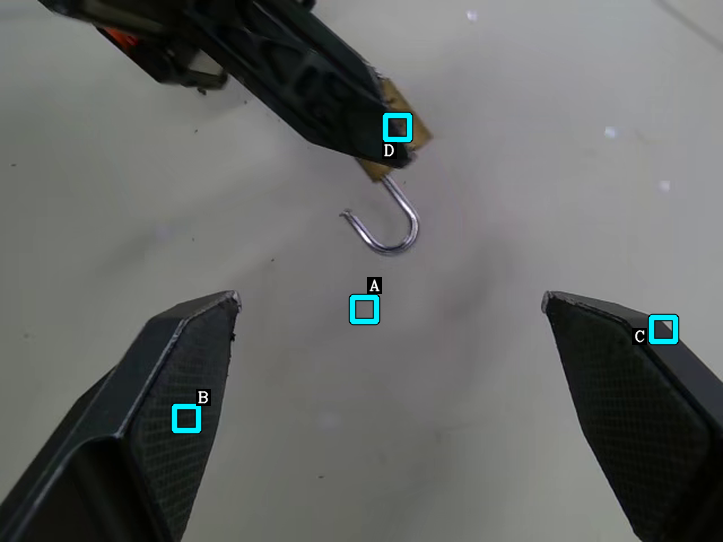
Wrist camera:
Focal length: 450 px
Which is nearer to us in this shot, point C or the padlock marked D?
point C

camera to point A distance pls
148 millimetres

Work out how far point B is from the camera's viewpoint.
71 millimetres

